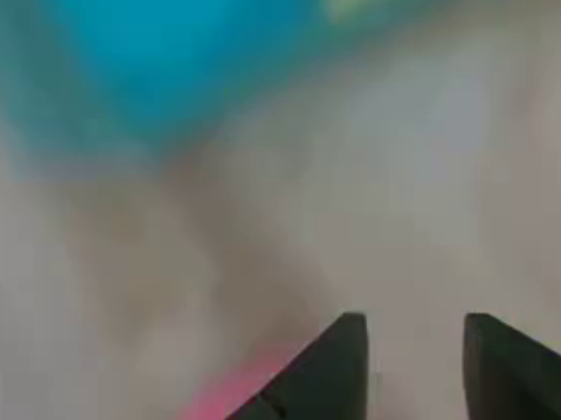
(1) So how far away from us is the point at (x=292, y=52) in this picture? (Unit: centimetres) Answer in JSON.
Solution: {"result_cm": 26.8}
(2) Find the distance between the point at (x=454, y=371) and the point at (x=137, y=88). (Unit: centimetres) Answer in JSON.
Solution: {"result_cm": 17.1}
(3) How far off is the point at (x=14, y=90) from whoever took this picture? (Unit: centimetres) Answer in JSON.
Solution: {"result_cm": 30.1}
